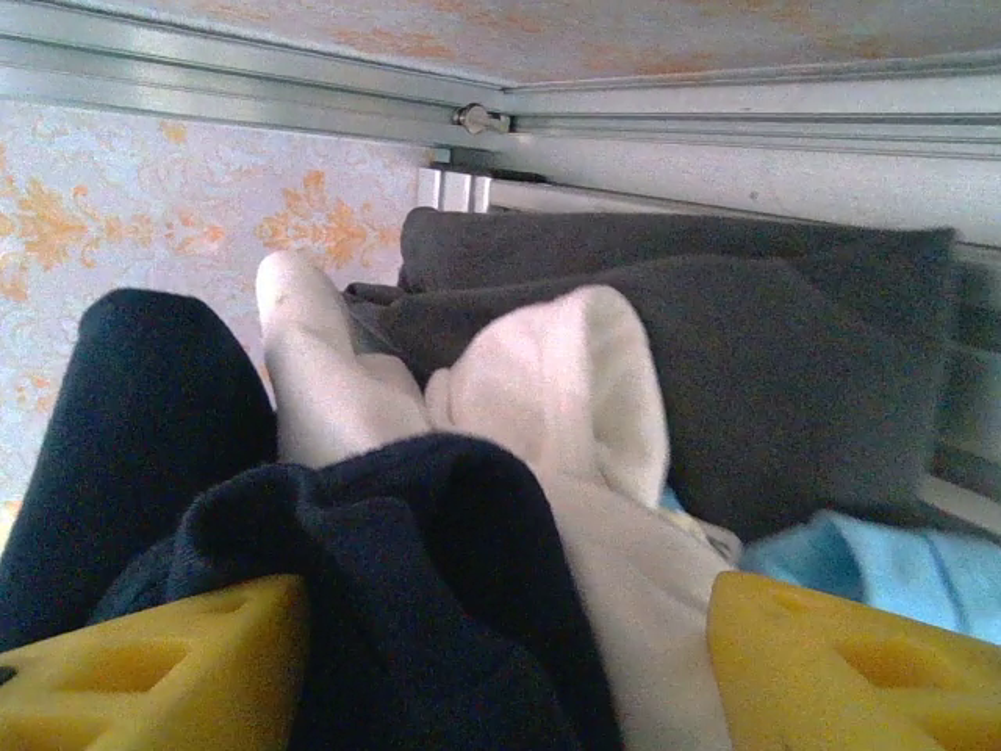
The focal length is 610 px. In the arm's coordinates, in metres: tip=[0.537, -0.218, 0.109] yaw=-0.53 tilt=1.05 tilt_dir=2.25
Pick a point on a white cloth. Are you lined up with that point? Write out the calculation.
White cloth: at (554, 382)
Going straight down, the gripper lands at: (509, 600)
Offset right in the picture ≈ -0.038 m (as if seen from straight overhead; perspective puts the point's pixel right of the landing spot)
Offset up in the picture ≈ 0.025 m
Picture right, in the arm's axes = (cos(yaw), sin(yaw)) = (cos(-0.53), sin(-0.53)) = (0.863, -0.506)
Picture up, in the arm's axes = (-sin(yaw), cos(yaw)) = (0.506, 0.863)
Move = offset right × picture right + offset up × picture up = -0.038 × (0.863, -0.506) + 0.025 × (0.506, 0.863) = (-0.020, 0.041) m
New position = tip + move = (0.537, -0.218) + (-0.020, 0.041) = (0.517, -0.177) m
Length of the move = √((-0.020)² + 0.041²) = 0.046 m
Lined up (within 0.02 m)? 0.046 ≥ 0.02, so no
